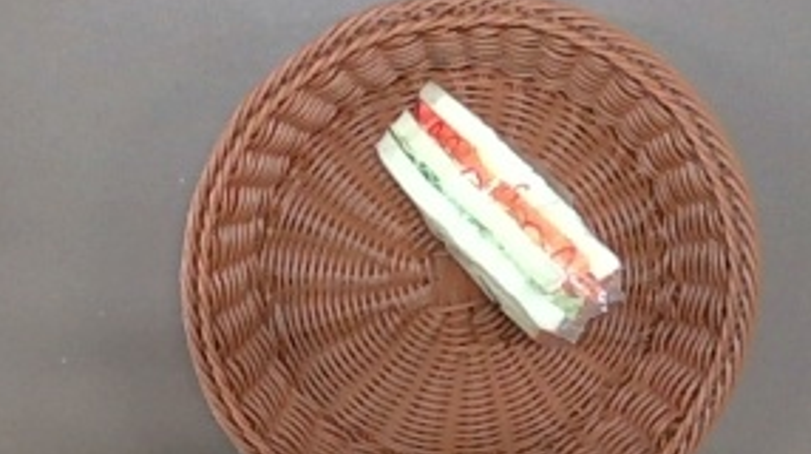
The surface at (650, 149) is 2.8 cm above the work surface.
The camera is 61.5 cm above the work surface.
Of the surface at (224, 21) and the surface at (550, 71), the surface at (224, 21) is lower.
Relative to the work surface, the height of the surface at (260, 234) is 1.9 cm.
